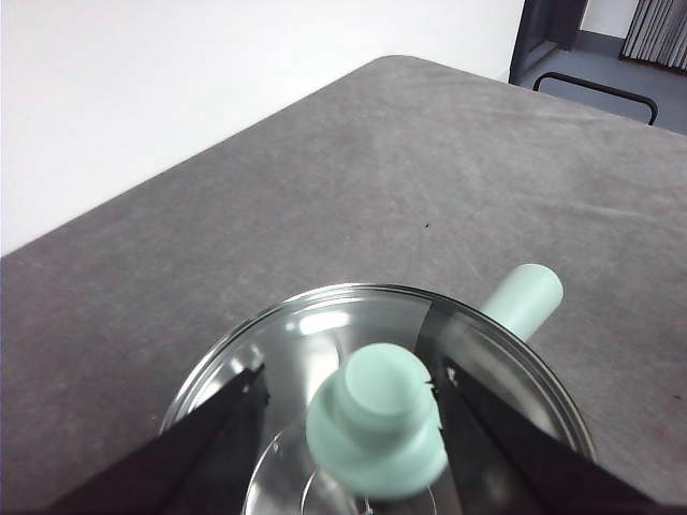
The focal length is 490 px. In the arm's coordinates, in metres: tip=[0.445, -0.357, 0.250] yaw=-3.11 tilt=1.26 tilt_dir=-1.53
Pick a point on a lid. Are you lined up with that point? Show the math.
Lid: pixel (304, 337)
Where the gripper would land if lowered straight down: (361, 467)
Offset right in the picture ≈ -0.026 m
Offset up in the picture ≈ 0.081 m
Picture right, in the arm's axes = (cos(yaw), sin(yaw)) = (cos(-3.11), sin(-3.11)) = (-1.000, -0.032)
Picture up, in the arm's axes = (-sin(yaw), cos(yaw)) = (0.032, -1.000)
Move = offset right × picture right + offset up × picture up = -0.026 × (-1.000, -0.032) + 0.081 × (0.032, -1.000) = (0.029, -0.080) m
New position = tip + move = (0.445, -0.357) + (0.029, -0.080) = (0.474, -0.437) m
Length of the move = √(0.029² + (-0.080)²) = 0.085 m
Lined up (within 0.02 m)? 0.085 ≥ 0.02, so no
